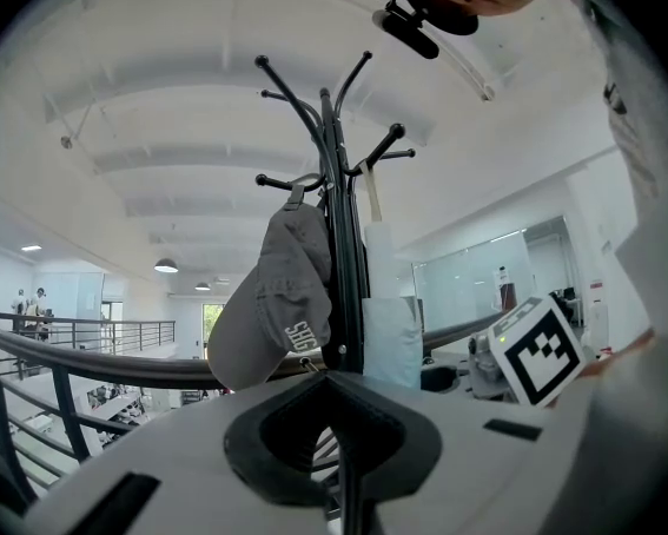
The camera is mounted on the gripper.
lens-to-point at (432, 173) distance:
236.2 cm
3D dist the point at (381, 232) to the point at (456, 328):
88.9 cm
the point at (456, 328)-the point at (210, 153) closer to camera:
the point at (456, 328)
